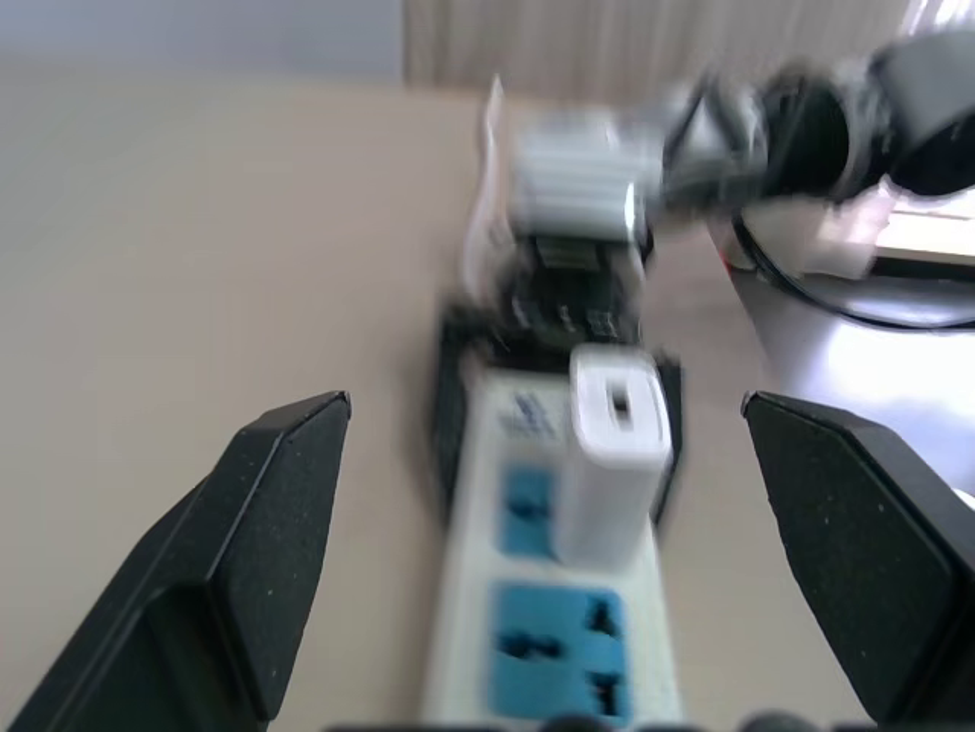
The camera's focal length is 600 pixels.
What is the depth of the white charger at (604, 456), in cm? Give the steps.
True size ≈ 2.4 cm
Opposite edges: (569, 453), (668, 464)
Size in the image = √((668 − 569)² + (464 − 453)²) = 100 px
Distance = focal length × true size ÷ size in the image = 600 × 2.4 ÷ 100 = 14.4 cm
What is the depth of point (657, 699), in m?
0.140
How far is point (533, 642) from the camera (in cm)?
14.8
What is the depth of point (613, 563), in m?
0.165
